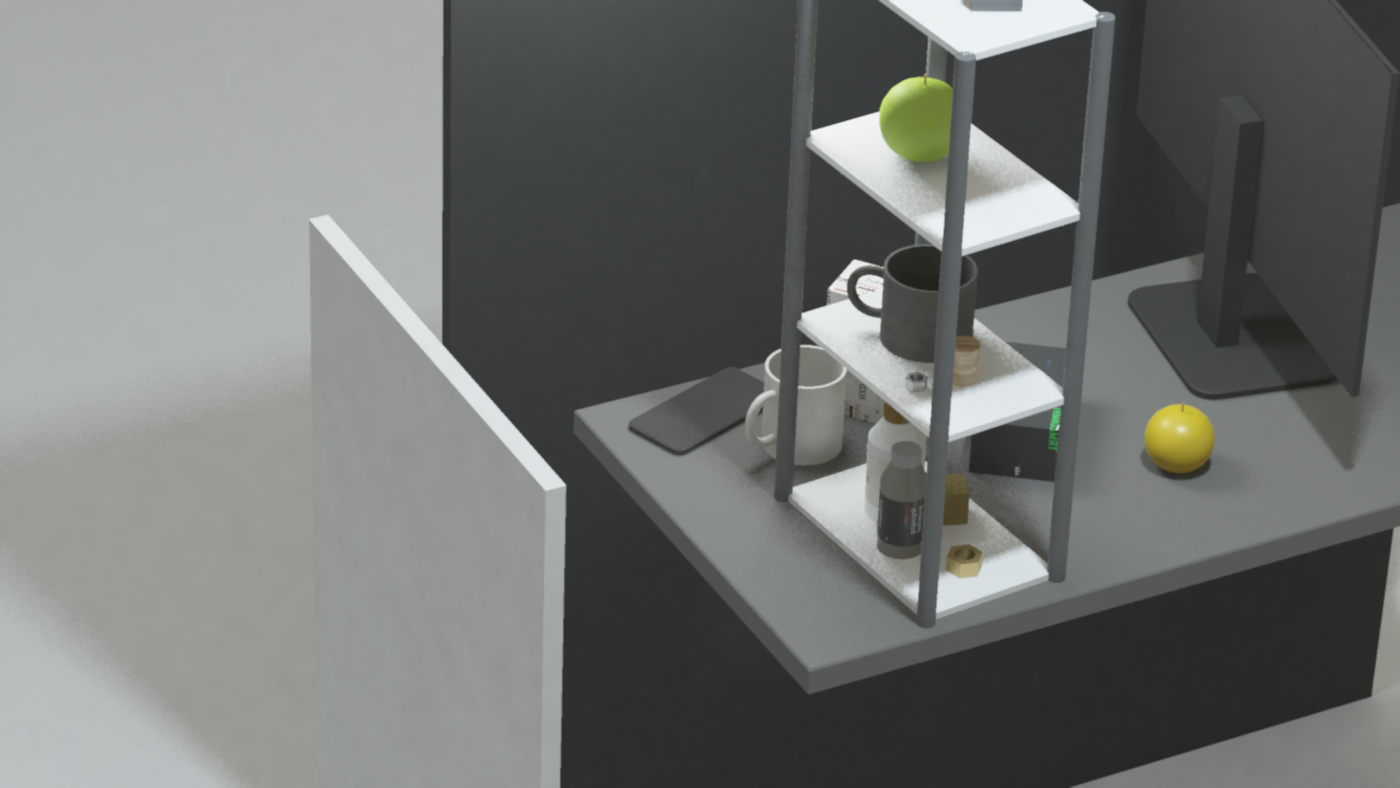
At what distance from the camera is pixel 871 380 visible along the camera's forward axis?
179.32 inches

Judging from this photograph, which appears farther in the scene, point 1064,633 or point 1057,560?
point 1064,633

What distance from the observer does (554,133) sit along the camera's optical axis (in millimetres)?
5055

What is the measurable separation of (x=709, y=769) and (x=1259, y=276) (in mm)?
961

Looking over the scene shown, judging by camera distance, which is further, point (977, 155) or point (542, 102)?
point (542, 102)

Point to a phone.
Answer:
(700, 411)

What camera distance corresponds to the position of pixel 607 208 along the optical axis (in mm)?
5140

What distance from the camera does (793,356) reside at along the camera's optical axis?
4.663 metres

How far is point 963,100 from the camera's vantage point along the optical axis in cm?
426.7

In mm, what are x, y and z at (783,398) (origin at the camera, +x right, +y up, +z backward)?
(82, -4, -4690)

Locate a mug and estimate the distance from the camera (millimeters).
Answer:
(914, 300), 4551 millimeters

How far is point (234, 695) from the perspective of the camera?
605.3 cm

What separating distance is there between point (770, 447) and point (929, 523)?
0.347 metres

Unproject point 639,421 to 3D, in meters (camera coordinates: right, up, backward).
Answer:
(-0.062, -0.028, -4.856)

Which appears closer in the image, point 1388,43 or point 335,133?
point 1388,43

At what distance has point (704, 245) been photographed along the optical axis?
17.157ft

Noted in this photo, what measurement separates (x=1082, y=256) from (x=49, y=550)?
7.392 ft

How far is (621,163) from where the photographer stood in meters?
5.118

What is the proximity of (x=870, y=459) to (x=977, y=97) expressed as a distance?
74.6 centimetres
